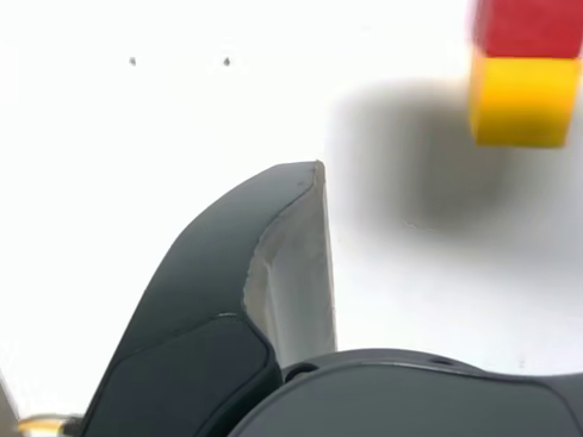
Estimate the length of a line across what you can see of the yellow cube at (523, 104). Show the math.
Real size ≈ 3.9 cm
Edges: (520, 145), (527, 58)
Size in the image = √((527 − 520)² + (145 − 58)²) = 87 px
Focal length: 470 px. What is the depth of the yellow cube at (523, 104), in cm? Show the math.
Distance = focal length × real size / size in the image = 470 × 3.9 / 87 = 21.1 cm
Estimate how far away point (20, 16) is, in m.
0.27
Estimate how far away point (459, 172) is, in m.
0.27
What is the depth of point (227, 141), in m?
0.28
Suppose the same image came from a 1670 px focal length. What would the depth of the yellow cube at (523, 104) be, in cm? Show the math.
Distance = focal length × real size / size in the image = 1670 × 3.9 / 87 = 74.9 cm
